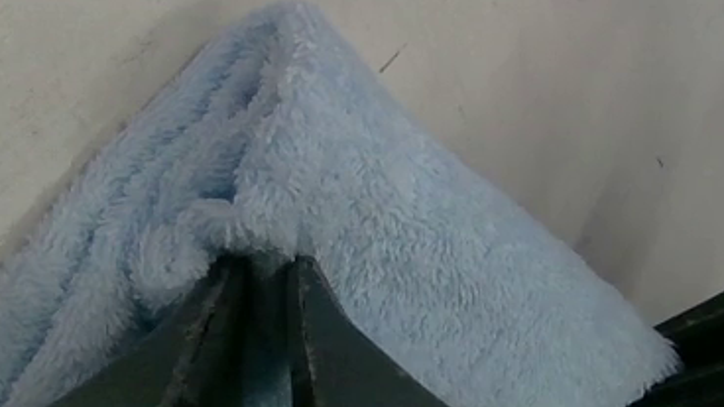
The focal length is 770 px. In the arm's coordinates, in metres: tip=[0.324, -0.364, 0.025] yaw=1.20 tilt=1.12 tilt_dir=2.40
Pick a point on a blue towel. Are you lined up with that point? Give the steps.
Blue towel: pixel (418, 234)
Where the gripper would land if it went straight down: (267, 268)
Offset right in the picture ~ 0.027 m
Offset up in the picture ~ 0.006 m
Picture right, in the arm's axes = (cos(yaw), sin(yaw)) = (cos(1.20), sin(1.20)) = (0.362, 0.932)
Picture up, in the arm's axes = (-sin(yaw), cos(yaw)) = (-0.932, 0.362)
Move = offset right * picture right + offset up * picture up = 0.027 * (0.362, 0.932) + 0.006 * (-0.932, 0.362) = (0.004, 0.027) m
Target = tip + move = (0.324, -0.364) + (0.004, 0.027) = (0.328, -0.337) m
Length of the move = sqrt(0.004**2 + 0.027**2) = 0.027 m
Lined up (within 0.02 m)? 0.027 >= 0.02, so no
